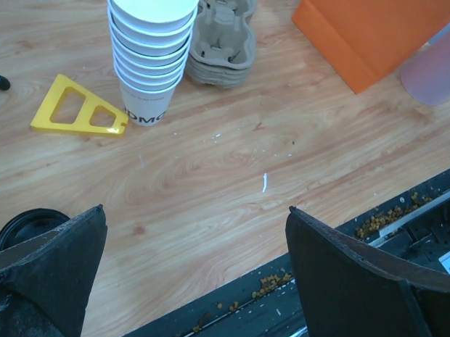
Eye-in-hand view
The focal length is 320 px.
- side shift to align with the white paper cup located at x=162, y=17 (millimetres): left: 33
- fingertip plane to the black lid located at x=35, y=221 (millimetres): 104
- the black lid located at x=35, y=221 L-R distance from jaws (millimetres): left: 185
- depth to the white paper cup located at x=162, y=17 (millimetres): 286
